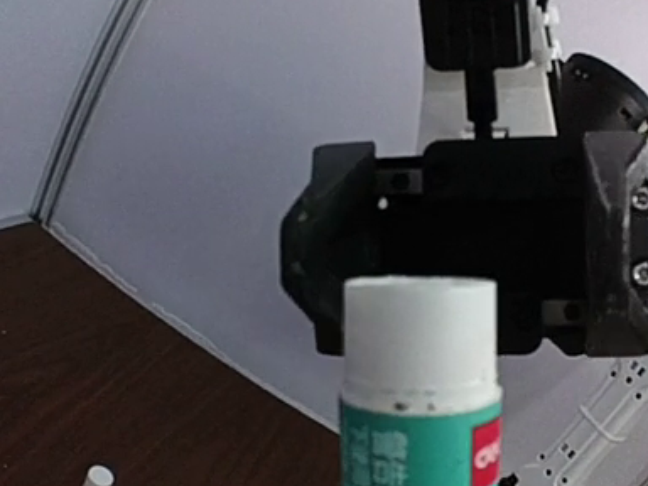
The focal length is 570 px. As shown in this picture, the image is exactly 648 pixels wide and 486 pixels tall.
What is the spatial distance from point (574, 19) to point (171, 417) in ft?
2.175

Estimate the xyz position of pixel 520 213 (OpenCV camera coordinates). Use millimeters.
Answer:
(62, -9, 173)

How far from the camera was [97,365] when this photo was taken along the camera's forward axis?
60.9cm

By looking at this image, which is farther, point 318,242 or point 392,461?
point 318,242

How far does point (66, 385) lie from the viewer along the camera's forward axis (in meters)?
0.553

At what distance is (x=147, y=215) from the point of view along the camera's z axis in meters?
0.805

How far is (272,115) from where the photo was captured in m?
0.731

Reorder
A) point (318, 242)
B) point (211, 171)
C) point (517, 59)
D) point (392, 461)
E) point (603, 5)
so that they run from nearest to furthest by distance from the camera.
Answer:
point (392, 461) → point (318, 242) → point (517, 59) → point (603, 5) → point (211, 171)

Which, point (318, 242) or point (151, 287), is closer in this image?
point (318, 242)

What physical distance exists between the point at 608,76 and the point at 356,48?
50.1cm

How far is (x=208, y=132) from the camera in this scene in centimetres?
75.9

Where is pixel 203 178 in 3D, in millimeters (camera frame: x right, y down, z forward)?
(-167, -88, 771)

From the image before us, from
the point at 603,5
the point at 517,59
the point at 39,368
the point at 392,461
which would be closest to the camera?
the point at 392,461

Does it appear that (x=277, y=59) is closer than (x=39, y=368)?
No

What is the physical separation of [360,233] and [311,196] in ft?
0.140

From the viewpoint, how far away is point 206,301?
80.0 cm

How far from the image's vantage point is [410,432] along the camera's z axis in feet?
0.215

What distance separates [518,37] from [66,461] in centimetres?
50.1

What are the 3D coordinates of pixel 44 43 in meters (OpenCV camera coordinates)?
(-0.372, -0.253, 0.657)

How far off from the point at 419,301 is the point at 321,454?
2.146ft

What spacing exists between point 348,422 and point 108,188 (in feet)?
2.696

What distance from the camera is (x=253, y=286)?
0.776 meters

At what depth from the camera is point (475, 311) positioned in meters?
0.067
